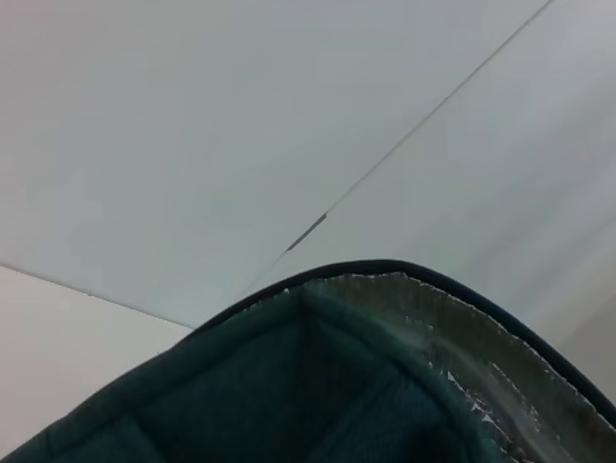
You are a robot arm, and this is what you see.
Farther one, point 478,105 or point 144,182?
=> point 478,105
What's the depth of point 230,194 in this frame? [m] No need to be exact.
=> 0.57
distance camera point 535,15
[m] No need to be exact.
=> 0.65
